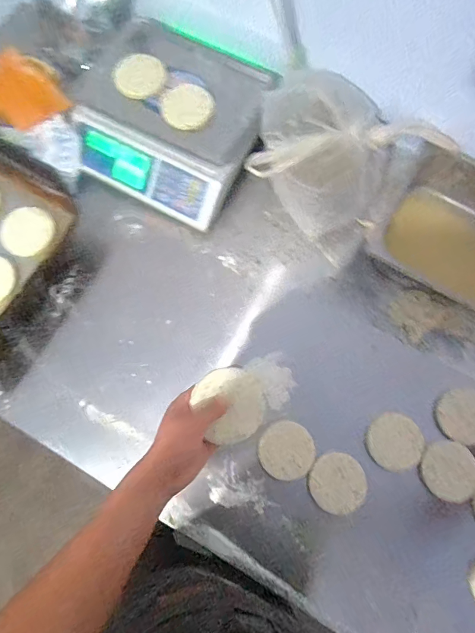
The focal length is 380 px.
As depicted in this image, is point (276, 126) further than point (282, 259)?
No

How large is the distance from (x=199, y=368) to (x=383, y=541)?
1.407 ft

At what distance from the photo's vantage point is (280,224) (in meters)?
0.781

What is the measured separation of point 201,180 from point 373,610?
2.598ft

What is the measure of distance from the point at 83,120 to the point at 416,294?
72.4 cm

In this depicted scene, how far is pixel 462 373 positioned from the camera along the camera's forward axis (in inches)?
28.18

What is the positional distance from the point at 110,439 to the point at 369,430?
0.462 m

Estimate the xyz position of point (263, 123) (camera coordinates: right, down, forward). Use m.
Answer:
(0.047, -0.347, 0.689)

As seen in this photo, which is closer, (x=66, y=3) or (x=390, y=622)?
(x=390, y=622)

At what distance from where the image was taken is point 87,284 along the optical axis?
754mm

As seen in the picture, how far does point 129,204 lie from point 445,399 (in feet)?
2.350

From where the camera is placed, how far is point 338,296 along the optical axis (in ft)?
2.486

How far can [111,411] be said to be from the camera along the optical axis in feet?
2.289

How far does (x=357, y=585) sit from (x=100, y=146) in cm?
90.4

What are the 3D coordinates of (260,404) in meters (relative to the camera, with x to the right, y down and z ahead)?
(0.031, 0.116, 0.507)

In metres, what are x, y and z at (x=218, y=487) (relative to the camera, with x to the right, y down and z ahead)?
(-0.032, 0.296, 0.665)

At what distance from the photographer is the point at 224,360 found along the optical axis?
2.375 feet

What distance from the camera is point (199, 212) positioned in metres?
0.746

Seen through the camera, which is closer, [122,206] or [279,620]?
[279,620]

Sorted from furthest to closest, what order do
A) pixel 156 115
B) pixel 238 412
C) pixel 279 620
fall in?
pixel 156 115 > pixel 279 620 > pixel 238 412

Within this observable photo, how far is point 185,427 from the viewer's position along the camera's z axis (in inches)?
18.14

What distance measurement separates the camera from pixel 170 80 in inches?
29.47

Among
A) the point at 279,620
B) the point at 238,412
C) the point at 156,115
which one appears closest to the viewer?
the point at 238,412
